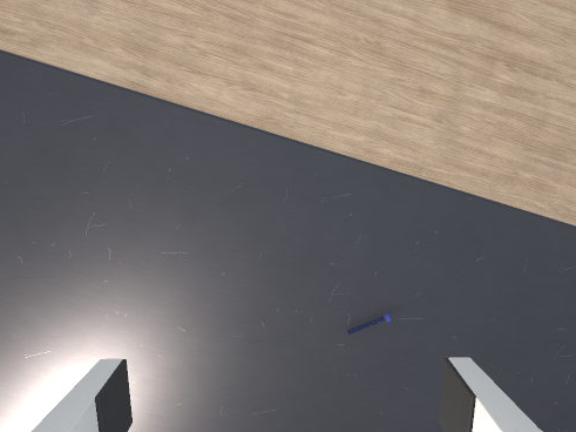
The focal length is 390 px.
the surface at (434, 365) / the bolt at (371, 323) distance (inches) ... 3.4
nearest pick (the surface at (143, 58), the bolt at (371, 323)) ... bolt at (371, 323)
distance from camera to the surface at (128, 148) (inches) ... 13.5
the surface at (385, 288) depth estimate (inches) ... 14.7
depth to the surface at (434, 365) (inches) ... 15.5
the surface at (340, 161) → the surface at (522, 368) length (inches) ... 11.2
the surface at (131, 150) depth estimate (inches) ... 13.5
